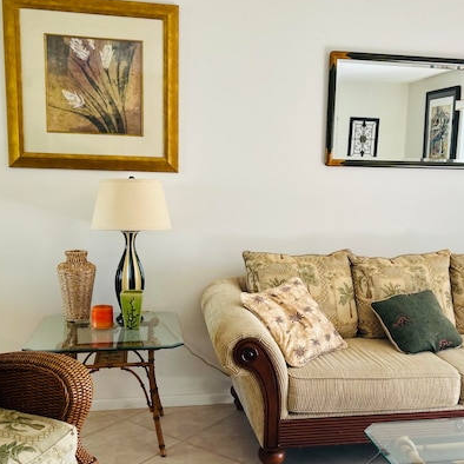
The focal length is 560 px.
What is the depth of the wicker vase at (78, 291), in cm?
260.5
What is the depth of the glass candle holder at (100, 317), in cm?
250.6
